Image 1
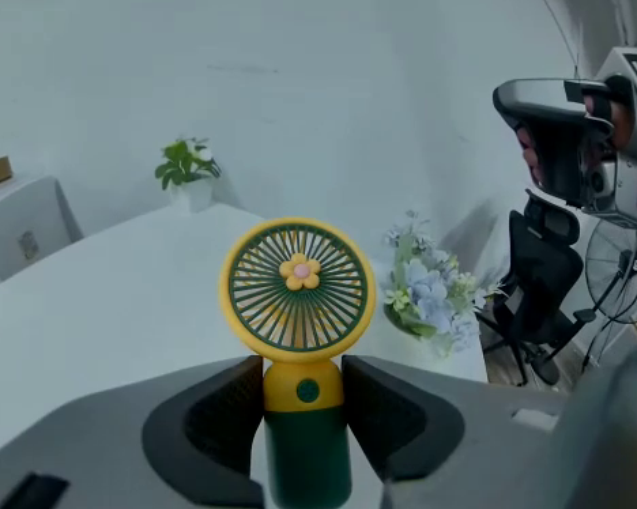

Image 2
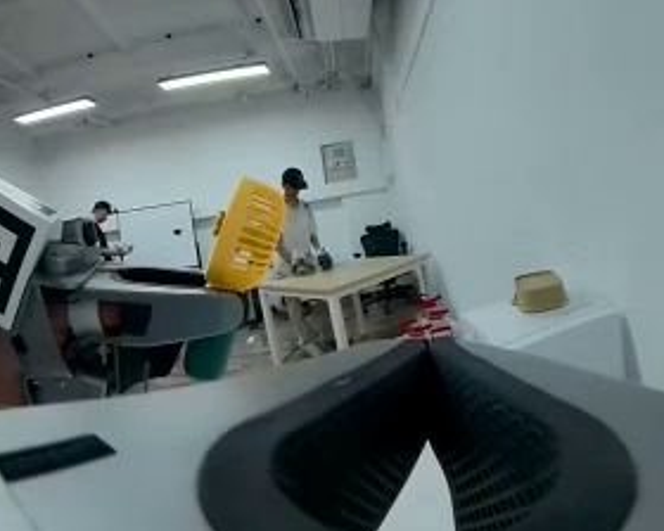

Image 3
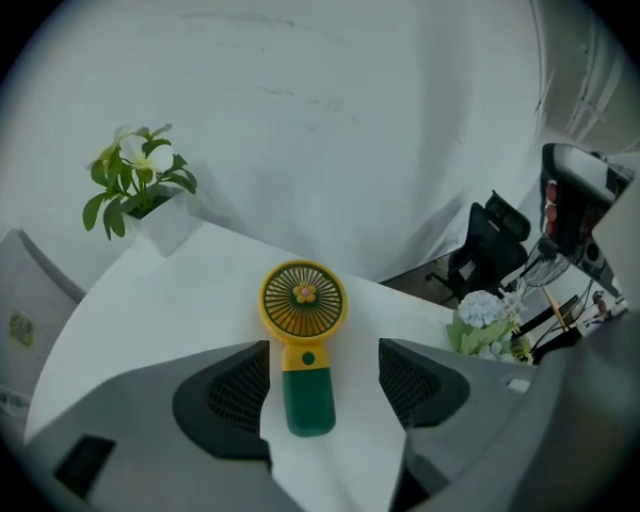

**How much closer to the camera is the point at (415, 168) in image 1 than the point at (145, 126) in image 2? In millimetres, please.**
4437

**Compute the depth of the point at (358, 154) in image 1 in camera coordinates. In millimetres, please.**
570

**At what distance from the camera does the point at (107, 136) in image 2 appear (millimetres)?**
5089

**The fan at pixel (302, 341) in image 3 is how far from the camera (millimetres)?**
128

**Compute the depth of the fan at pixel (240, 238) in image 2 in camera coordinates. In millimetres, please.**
239

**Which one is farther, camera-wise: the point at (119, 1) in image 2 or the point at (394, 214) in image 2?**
point at (394, 214) in image 2

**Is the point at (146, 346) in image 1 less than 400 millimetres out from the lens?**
yes

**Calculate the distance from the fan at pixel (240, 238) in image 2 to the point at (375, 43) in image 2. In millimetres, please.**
4426

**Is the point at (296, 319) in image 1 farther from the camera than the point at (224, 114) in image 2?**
no

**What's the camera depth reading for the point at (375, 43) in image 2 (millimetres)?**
3753

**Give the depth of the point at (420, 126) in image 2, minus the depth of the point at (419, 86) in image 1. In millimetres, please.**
1963

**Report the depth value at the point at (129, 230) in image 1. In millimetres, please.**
295

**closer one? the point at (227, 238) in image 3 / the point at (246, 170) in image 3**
point at (227, 238) in image 3

